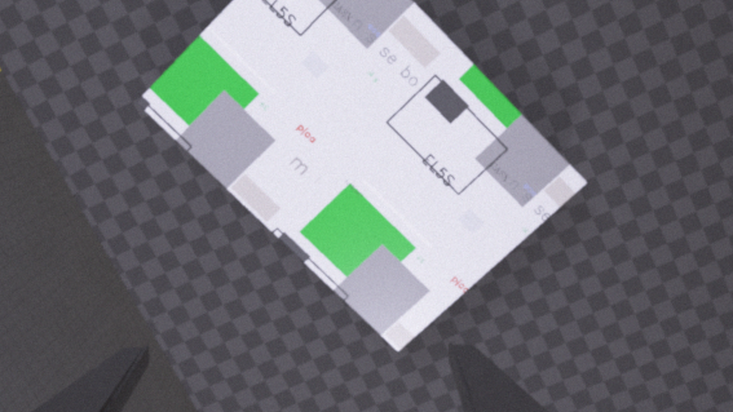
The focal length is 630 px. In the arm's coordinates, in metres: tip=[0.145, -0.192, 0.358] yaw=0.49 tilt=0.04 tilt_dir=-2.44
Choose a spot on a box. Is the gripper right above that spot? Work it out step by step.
Box: at (360, 133)
Spot straight below the gripper: (348, 123)
Offset right in the picture ~ 0.008 m
Offset up in the picture ~ -0.006 m
Picture right, in the arm's axes = (cos(yaw), sin(yaw)) = (cos(0.49), sin(0.49)) = (0.882, 0.471)
Picture up, in the arm's axes = (-sin(yaw), cos(yaw)) = (-0.471, 0.882)
Move = offset right * picture right + offset up * picture up = 0.008 * (0.882, 0.471) + (-0.006) * (-0.471, 0.882) = (0.010, -0.002) m
New position = tip + move = (0.145, -0.192) + (0.010, -0.002) = (0.155, -0.194) m
Distance to move = sqrt(0.010**2 + (-0.002)**2) = 0.010 m
Lined up (within 0.02 m)? 0.010 < 0.02, so yes
